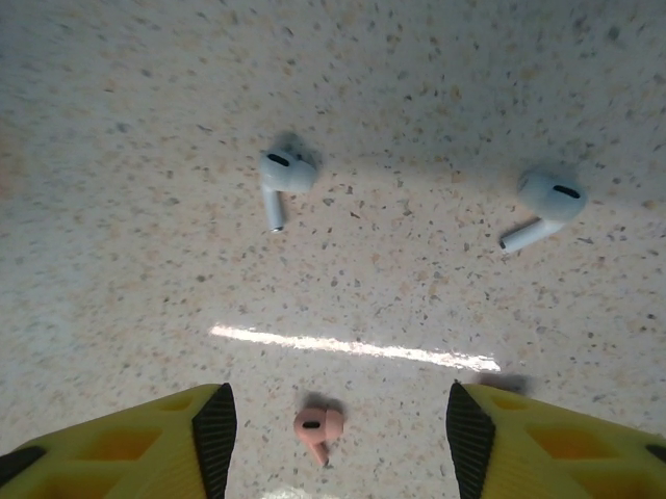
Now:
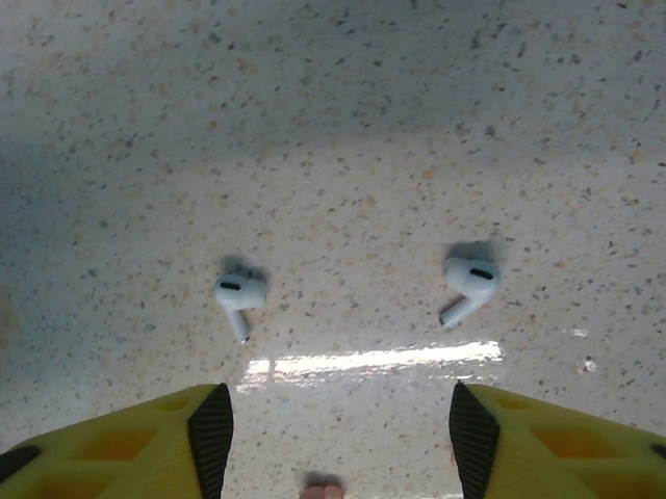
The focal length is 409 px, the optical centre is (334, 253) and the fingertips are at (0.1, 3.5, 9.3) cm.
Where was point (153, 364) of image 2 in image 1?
[167, 244]
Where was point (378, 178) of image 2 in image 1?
[470, 69]
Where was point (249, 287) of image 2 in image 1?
[297, 168]
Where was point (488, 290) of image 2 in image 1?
[568, 212]
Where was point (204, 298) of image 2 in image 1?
[241, 178]
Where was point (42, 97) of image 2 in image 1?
out of view
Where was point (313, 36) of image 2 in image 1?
out of view
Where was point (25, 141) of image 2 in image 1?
out of view
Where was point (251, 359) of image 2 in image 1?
[277, 255]
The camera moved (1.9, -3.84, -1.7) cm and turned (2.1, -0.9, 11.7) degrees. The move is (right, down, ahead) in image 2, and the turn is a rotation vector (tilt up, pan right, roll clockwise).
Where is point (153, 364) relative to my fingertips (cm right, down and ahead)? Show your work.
Same point in image 1: (167, 244)
Lens distortion: small
Corrected for the turn = (167, 244) rotated by (-2.1, 0.9, -11.7) degrees = (177, 292)
Shift in y = 292 - 364 = -72 px
Pixels from centre = 292 - 253 = 39 px
Depth = (focal length * move down - pixels from centre * move ahead) / shift = (409 * (-3.84) - 39 * (-1.7)) / (-72) = (-1570.56 - (-66.3)) / (-72) = -1504.26 / (-72) = 20.9 cm
Right of the camera = (x - centre x) * depth / focal length = (153 - 334) * 20.9 / 409 = -9.2 cm
Down from the camera = (y - centre y) * depth / focal length = (364 - 253) * 20.9 / 409 = 5.7 cm
Offset = (right, down, depth) - fingertips = (-9.2, 5.7, 20.9) - (0.1, 3.5, 9.3) = (-9.3, 2.2, 11.6) cm
Between the fingers? no
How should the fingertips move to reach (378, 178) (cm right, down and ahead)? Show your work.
Same point in image 1: (470, 69)
Lens distortion: small
Corrected for the turn = (470, 69) rotated by (-2.1, 0.9, -11.7) degrees = (437, 62)
Shift in y = 62 - 178 = -116 px
Pixels from centre = 62 - 253 = -191 px
Depth = (focal length * move down - pixels from centre * move ahead) / shift = (409 * (-3.84) - (-191) * (-1.7)) / (-116) = (-1570.56 - 324.7) / (-116) = -1895.26 / (-116) = 16.3 cm
Right of the camera = (x - centre x) * depth / focal length = (378 - 334) * 16.3 / 409 = 1.8 cm
Down from the camera = (y - centre y) * depth / focal length = (178 - 253) * 16.3 / 409 = -3.0 cm
Offset = (right, down, depth) - fingertips = (1.8, -3.0, 16.3) - (0.1, 3.5, 9.3) = (1.7, -6.5, 7.0) cm
Between the fingers? no
